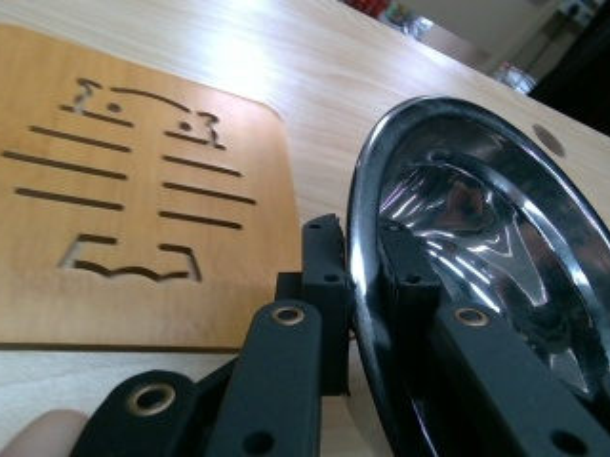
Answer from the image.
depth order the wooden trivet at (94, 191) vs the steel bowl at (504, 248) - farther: the steel bowl
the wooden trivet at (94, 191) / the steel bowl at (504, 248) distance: 0.175 metres
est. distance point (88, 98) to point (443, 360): 0.180 metres
